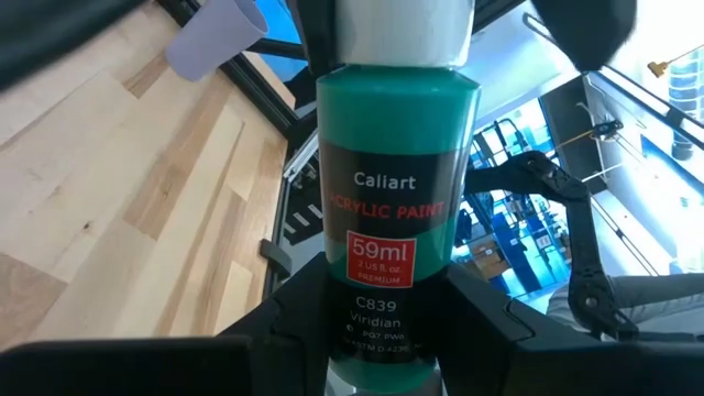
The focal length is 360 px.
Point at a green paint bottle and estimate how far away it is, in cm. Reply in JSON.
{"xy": [397, 103], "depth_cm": 6.6}
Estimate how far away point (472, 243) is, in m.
4.791
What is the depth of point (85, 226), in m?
0.290
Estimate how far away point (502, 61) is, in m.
3.802
